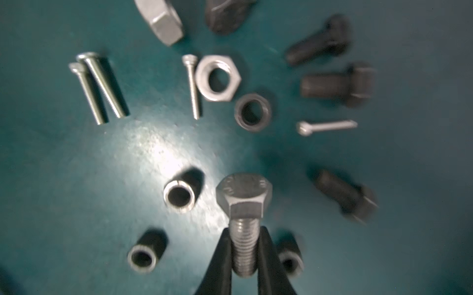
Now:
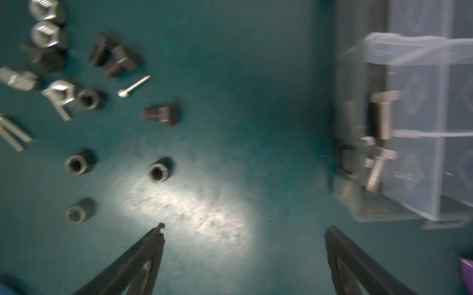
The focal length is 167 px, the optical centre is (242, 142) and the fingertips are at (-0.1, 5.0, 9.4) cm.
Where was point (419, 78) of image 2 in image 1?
out of view
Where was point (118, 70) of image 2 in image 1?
[325, 95]
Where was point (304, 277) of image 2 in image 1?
out of view
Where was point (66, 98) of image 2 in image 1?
[220, 93]
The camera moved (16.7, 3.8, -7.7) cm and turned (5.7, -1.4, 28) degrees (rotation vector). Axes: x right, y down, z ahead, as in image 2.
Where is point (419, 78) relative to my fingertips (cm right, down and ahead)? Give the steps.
In image 1: out of view, so can't triangulate
Depth ≈ 15.7 cm
Right of the camera ≈ 16.8 cm
Down from the camera ≈ -5.7 cm
From the fingertips = (right, down, depth) − fingertips = (16.8, -5.7, 15.7) − (-0.1, 5.0, 9.4) = (16.9, -10.7, 6.3) cm
Between the fingers? no
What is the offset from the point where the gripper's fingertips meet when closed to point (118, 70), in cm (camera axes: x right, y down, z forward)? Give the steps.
In image 1: (325, 95)
Lens distortion: small
Without the rotation = (325, 95) rotated by (-5.7, 1.4, -28) degrees = (300, 78)
Disparity in x = 300 − 118 = 182 px
Pixels from centre = 300 − 242 = 58 px
Depth = (focal length × move right − pixels from centre × move ahead) / disparity = (167 × 16.7 − 58 × (-7.7)) / 182 = (2788.9 − (-446.6)) / 182 = 3235.5 / 182 = 17.8 cm
Right of the camera ≈ -13.4 cm
Down from the camera ≈ -7.2 cm
From the fingertips = (right, down, depth) − fingertips = (-13.4, -7.2, 17.8) − (-0.1, 5.0, 9.4) = (-13.3, -12.2, 8.4) cm
Between the fingers? no
